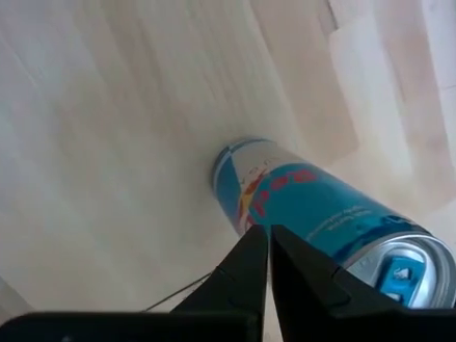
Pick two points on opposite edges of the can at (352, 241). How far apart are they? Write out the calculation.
Physical size ≈ 14.2 cm
Endpoints: (214, 165), (455, 299)
Apparent size = sqrt((455 - 214)^2 + (299 - 165)^2) = 276 px
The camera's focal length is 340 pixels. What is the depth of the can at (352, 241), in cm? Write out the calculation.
Depth = focal length * physical size / apparent size = 340 * 14.2 / 276 = 17.5 cm
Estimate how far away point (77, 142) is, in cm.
18.5
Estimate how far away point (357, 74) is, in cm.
26.8
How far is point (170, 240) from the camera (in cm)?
22.1
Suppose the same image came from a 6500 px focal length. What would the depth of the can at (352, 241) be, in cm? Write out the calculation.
Depth = focal length * physical size / apparent size = 6500 * 14.2 / 276 = 334.4 cm
